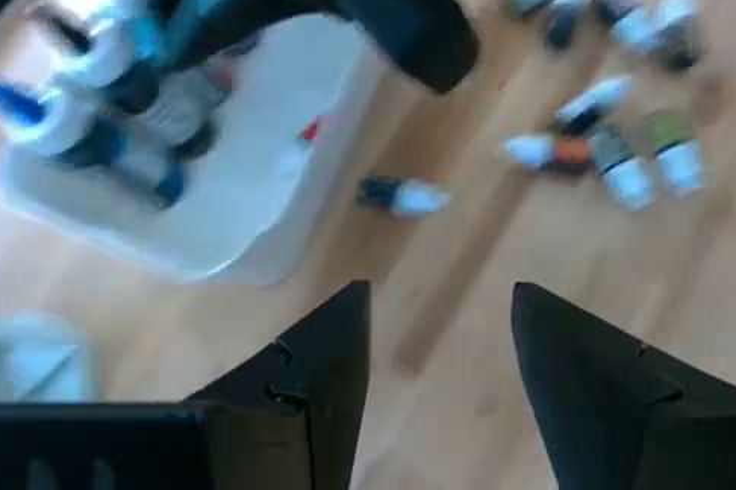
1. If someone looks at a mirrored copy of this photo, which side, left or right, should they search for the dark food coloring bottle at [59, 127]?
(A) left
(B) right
(B) right
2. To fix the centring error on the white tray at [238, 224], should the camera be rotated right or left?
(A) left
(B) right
(A) left
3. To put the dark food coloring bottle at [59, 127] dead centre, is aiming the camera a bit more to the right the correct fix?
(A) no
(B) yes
(A) no
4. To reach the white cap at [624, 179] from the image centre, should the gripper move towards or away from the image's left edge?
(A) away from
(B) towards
(A) away from
